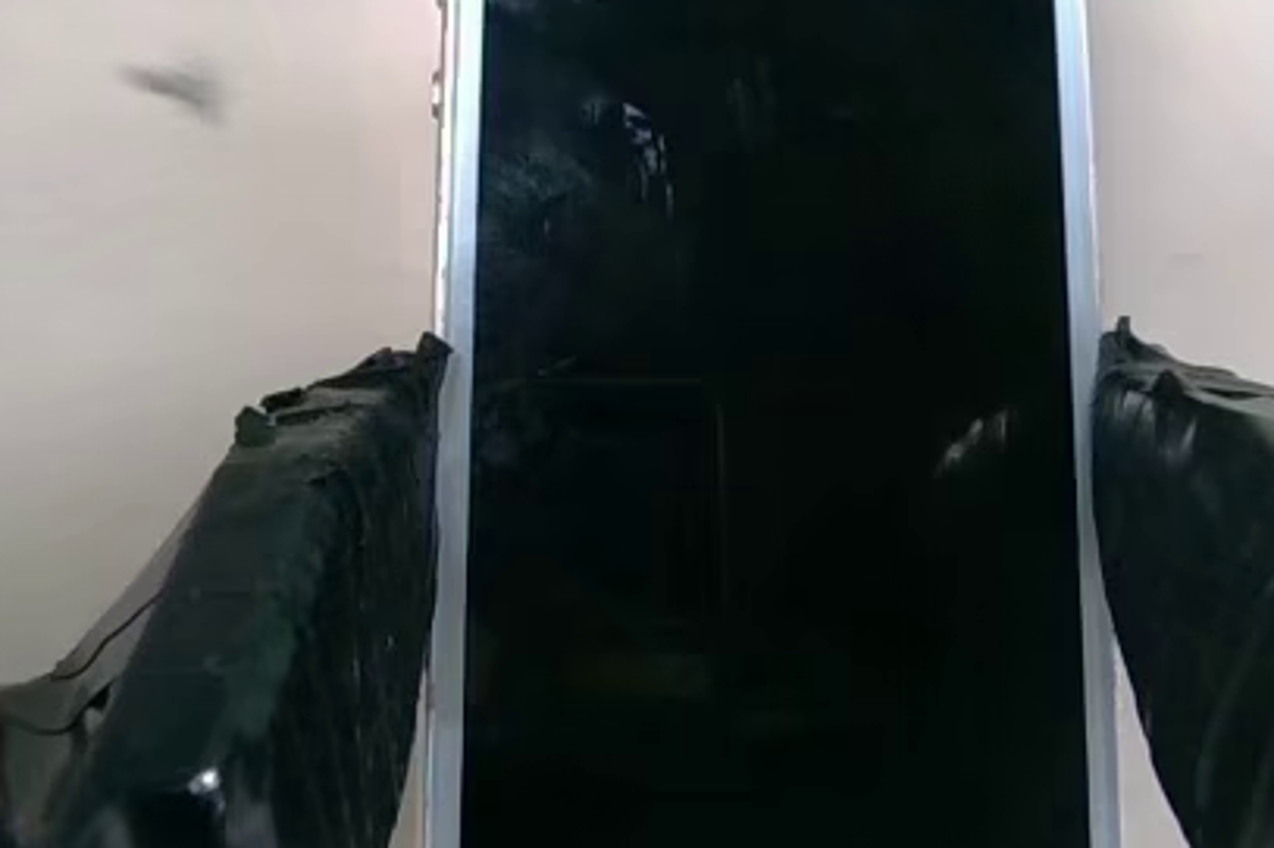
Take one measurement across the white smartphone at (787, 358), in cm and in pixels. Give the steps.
Real size ≈ 5.1 cm
Endpoints: (449, 358), (1097, 358)
Apparent size = 1097 − 449 = 648 px
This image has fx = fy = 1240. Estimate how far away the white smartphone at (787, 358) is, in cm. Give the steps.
Distance = focal length × real size / apparent size = 1240 × 5.1 / 648 = 9.8 cm
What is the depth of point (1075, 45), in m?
0.104
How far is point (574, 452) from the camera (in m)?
0.095
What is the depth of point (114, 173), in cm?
10.6
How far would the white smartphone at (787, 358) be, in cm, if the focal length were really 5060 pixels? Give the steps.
Distance = focal length × real size / apparent size = 5060 × 5.1 / 648 = 39.8 cm
